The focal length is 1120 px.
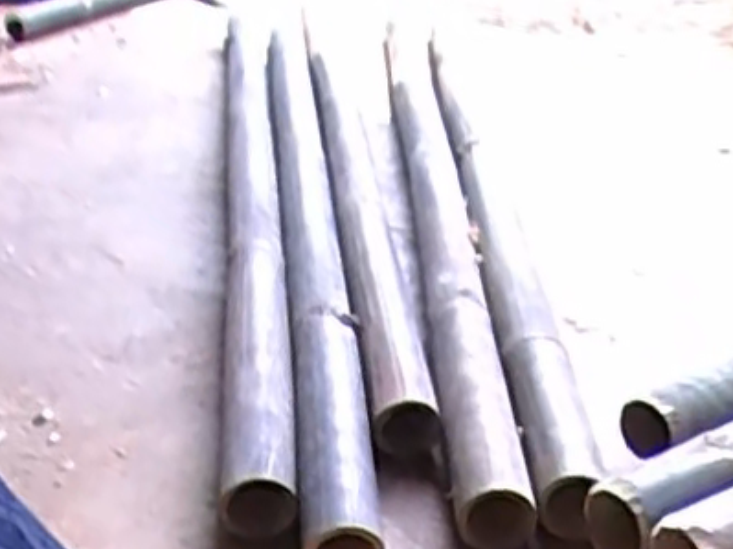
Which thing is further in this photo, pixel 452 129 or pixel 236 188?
pixel 452 129

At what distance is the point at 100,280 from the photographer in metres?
1.245

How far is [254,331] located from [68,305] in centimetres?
27.3

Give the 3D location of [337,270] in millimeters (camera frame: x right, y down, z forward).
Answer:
(-31, -4, 1188)

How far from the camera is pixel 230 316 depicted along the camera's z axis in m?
1.121

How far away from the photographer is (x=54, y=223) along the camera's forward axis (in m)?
1.375

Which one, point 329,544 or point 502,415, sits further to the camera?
point 502,415

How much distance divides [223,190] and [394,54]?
0.663m

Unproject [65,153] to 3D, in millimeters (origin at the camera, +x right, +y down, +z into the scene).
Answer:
(-429, -173, 1596)

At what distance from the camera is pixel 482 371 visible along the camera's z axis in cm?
95.7

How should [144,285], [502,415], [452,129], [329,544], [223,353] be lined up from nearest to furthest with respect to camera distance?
[329,544], [502,415], [223,353], [144,285], [452,129]

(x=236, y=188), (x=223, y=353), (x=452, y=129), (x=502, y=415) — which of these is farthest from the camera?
(x=452, y=129)

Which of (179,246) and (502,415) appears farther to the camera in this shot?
(179,246)

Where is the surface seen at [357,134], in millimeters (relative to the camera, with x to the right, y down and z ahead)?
(-13, -193, 1548)

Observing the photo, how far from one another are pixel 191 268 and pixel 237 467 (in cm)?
44.6

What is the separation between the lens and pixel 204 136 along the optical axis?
5.301 ft

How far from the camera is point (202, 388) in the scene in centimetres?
103.7

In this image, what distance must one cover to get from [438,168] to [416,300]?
0.350 meters

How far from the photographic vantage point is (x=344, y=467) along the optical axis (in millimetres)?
844

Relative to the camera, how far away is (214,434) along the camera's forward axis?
958 millimetres

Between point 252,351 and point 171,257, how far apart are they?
1.023ft

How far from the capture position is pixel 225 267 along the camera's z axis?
1.221 metres

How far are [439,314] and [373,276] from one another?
0.095 metres
